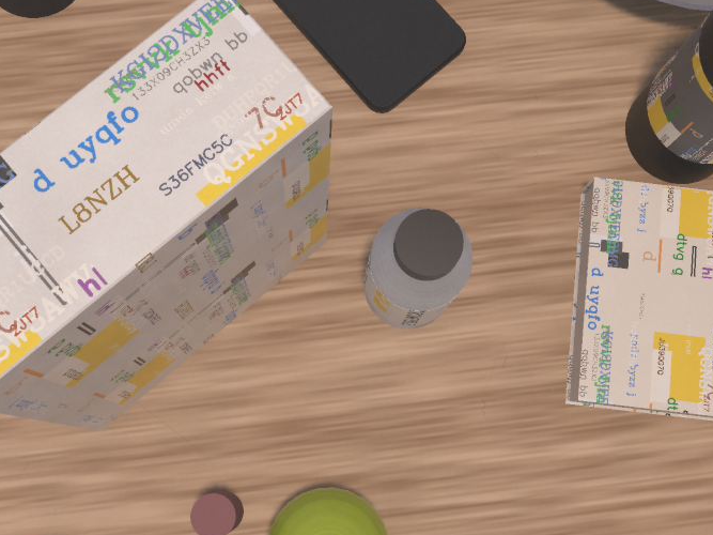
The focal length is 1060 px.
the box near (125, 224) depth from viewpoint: 13.7 inches
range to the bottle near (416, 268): 18.1 inches
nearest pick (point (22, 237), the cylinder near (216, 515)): point (22, 237)
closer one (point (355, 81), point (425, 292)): point (425, 292)
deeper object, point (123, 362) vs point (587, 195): point (587, 195)
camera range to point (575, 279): 22.6 inches
